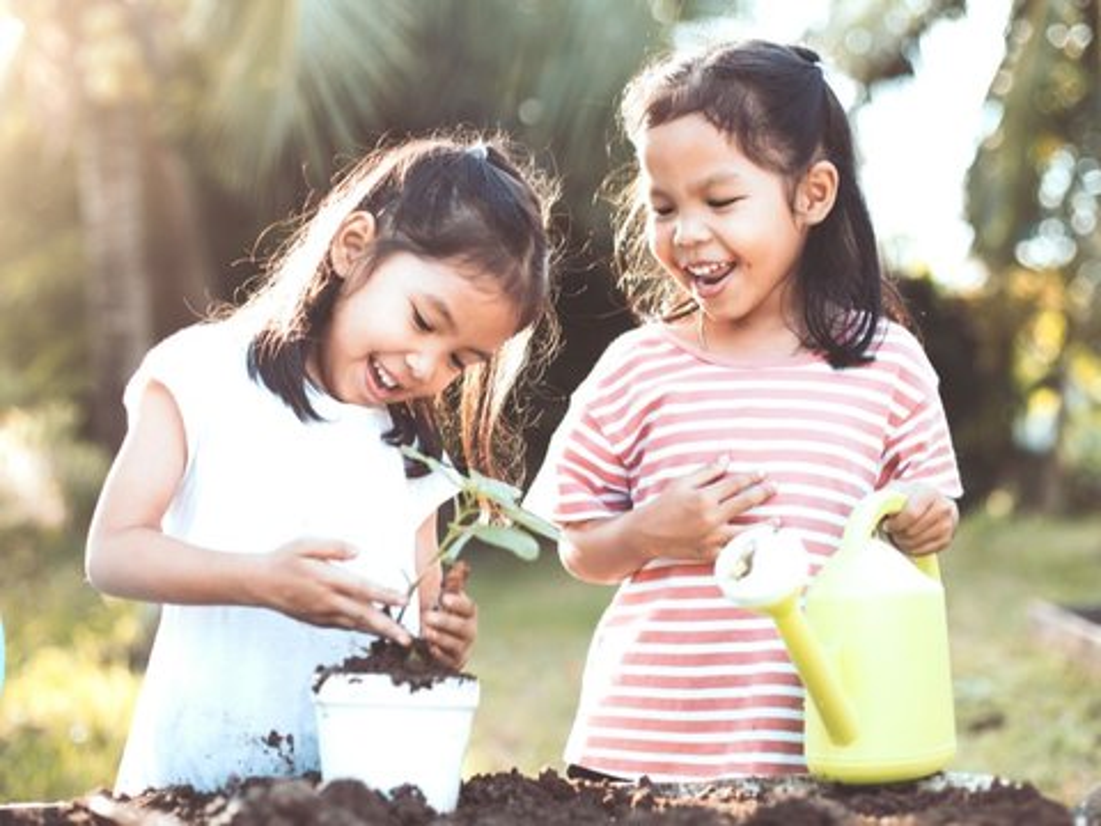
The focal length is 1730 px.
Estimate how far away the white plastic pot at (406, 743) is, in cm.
158.5
